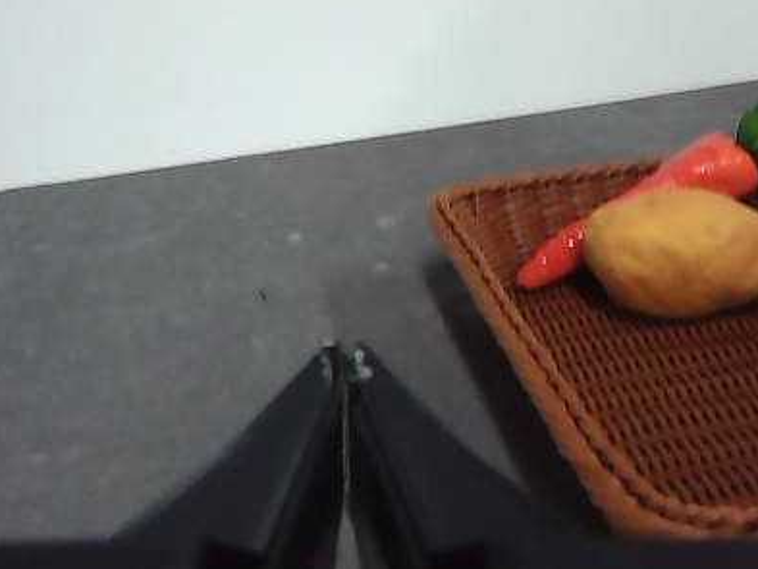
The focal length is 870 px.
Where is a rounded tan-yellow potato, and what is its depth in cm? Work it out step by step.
Position in the image: (670, 251)
Edges: (682, 189), (682, 317)
Apparent size = 317 - 189 = 128 px
Actual size: about 6.3 cm
Distance from the camera = focal length * actual size / apparent size = 870 * 6.3 / 128 = 42.8 cm
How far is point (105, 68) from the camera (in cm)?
72.4
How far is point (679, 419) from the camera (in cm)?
37.5
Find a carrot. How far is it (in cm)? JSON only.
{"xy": [712, 164], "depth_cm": 47.4}
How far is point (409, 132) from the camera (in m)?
0.794
